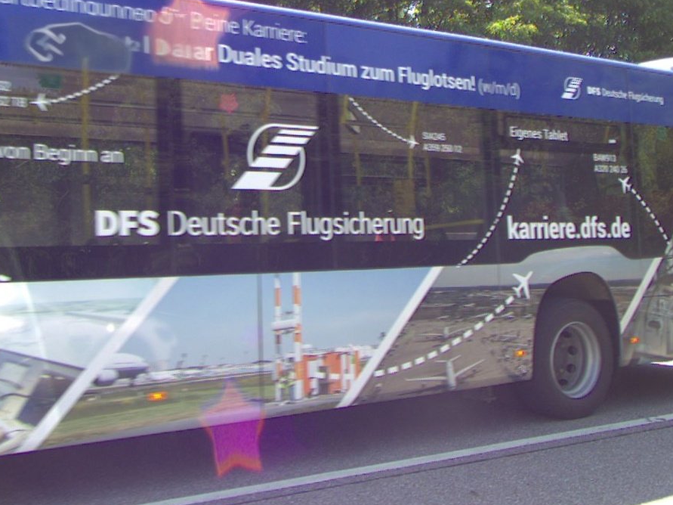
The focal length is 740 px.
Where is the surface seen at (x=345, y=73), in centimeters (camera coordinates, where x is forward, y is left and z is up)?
(507, -5, 117)

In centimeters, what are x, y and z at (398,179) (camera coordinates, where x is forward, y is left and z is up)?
(527, -42, 49)

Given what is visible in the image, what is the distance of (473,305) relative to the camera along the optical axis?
5724 mm

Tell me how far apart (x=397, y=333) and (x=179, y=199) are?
1.78 metres

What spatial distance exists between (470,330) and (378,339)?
819 mm

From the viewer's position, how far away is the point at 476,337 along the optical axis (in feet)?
18.8

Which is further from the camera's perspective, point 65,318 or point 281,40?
point 281,40

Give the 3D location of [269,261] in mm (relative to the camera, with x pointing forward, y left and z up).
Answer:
(4731, 437, -52)

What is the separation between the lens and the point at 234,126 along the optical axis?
7.02 meters

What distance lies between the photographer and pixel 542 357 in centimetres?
607

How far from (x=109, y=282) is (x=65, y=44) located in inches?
50.9

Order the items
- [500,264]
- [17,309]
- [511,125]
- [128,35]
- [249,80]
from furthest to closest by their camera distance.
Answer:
[511,125] → [500,264] → [249,80] → [128,35] → [17,309]

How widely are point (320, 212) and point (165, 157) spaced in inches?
44.5

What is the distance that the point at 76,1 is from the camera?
397 cm

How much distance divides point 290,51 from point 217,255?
1401 mm

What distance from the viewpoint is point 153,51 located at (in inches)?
167

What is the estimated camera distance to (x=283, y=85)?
4.76 meters

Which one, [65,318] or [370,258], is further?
[370,258]

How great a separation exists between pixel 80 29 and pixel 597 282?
5.36m

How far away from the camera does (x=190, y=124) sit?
6765 mm

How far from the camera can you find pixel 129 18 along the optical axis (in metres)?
4.17

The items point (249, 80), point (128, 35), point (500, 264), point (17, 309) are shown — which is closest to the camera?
point (17, 309)

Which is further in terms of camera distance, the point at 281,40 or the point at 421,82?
the point at 421,82
